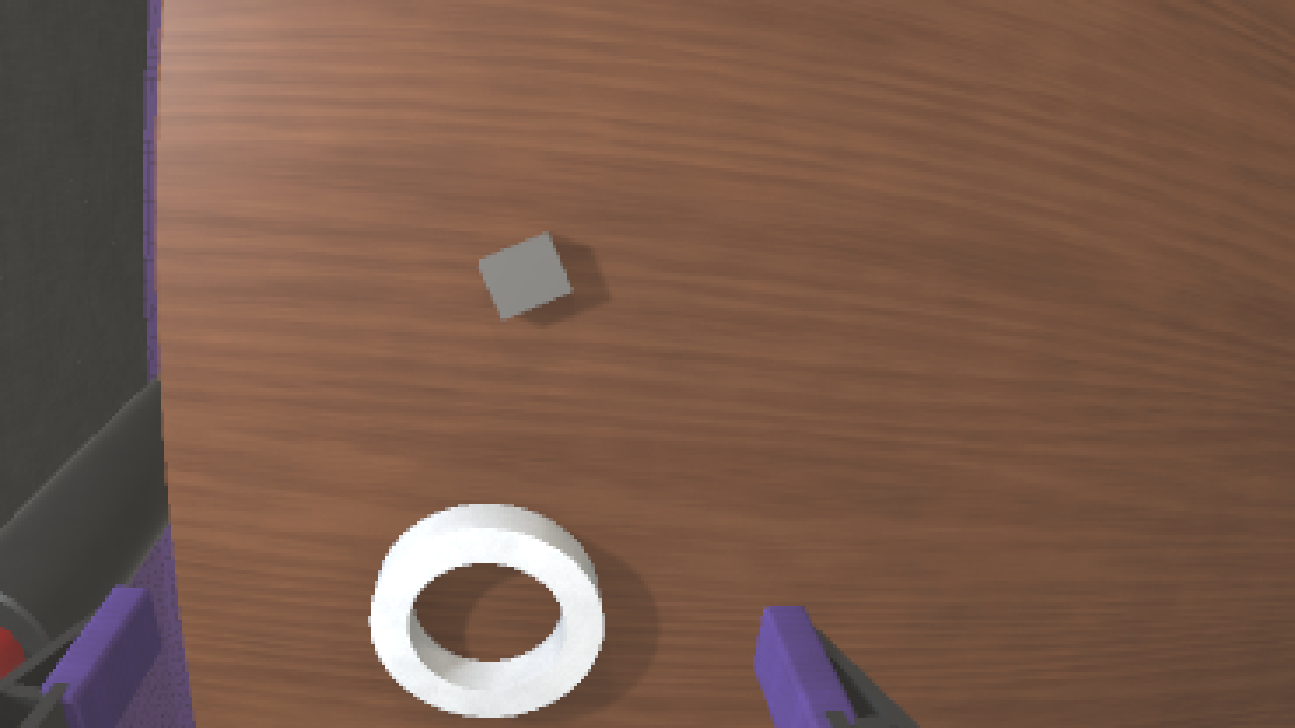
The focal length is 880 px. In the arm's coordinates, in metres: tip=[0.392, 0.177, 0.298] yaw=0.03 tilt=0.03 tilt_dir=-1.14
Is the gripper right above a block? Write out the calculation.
Block: pixel (526, 274)
Where the gripper would land: (493, 262)
Gap right in the image ≈ 0.014 m
Gap up in the image ≈ -0.005 m
Image right, in the arm's axes = (cos(yaw), sin(yaw)) = (cos(0.03), sin(0.03)) = (1.000, 0.030)
Image up, in the arm's axes = (-sin(yaw), cos(yaw)) = (-0.030, 1.000)
Move = gap right × image right + gap up × image up = 0.014 × (1.000, 0.030) + (-0.005) × (-0.030, 1.000) = (0.014, -0.005) m
Goal = tip + move = (0.392, 0.177) + (0.014, -0.005) = (0.406, 0.172) m
Length of the move = √(0.014² + (-0.005)²) = 0.015 m
Lined up (within 0.02 m)? 0.015 < 0.02, so yes
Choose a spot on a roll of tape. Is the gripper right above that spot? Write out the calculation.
Roll of tape: pixel (470, 677)
Where the gripper would land: (493, 262)
Gap right in the image ≈ -0.010 m
Gap up in the image ≈ -0.212 m
Image right, in the arm's axes = (cos(yaw), sin(yaw)) = (cos(0.03), sin(0.03)) = (1.000, 0.030)
Image up, in the arm's axes = (-sin(yaw), cos(yaw)) = (-0.030, 1.000)
Move = gap right × image right + gap up × image up = -0.010 × (1.000, 0.030) + (-0.212) × (-0.030, 1.000) = (-0.004, -0.212) m
Goal = tip + move = (0.392, 0.177) + (-0.004, -0.212) = (0.388, -0.035) m
Length of the move = √((-0.004)² + (-0.212)²) = 0.212 m
Lined up (within 0.02 m)? 0.212 ≥ 0.02, so no
